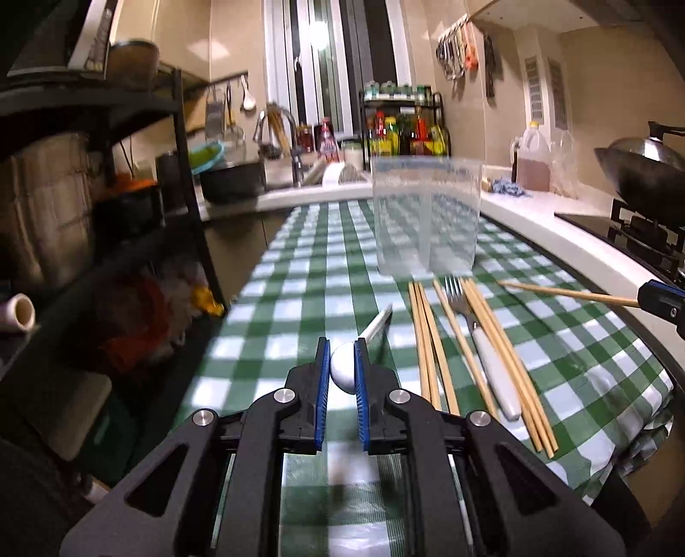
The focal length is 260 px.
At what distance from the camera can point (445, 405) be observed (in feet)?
0.535

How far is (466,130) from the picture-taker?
0.890 metres

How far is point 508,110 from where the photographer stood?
0.707 meters

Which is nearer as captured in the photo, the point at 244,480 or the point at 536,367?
the point at 244,480

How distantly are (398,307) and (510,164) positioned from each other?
3.047ft

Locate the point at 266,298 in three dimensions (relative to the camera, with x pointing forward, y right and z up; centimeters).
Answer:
(31.9, -9.7, -2.5)

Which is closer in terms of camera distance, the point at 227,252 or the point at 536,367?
the point at 536,367

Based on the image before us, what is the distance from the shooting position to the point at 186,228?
73.3 cm

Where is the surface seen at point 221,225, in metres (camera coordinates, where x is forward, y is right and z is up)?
(0.786, -0.398, 0.175)

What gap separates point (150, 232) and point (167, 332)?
28.9 cm

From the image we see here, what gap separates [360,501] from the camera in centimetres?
11.0

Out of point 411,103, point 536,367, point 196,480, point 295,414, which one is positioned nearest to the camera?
point 196,480

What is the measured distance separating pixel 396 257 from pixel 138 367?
2.035ft

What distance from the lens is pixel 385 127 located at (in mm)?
1052

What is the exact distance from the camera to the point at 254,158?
1.199 m

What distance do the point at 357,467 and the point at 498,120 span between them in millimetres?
1095

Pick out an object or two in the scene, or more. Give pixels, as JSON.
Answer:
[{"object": "white-handled fork", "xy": [377, 328]}]

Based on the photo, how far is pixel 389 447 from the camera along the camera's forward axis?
2.59 inches
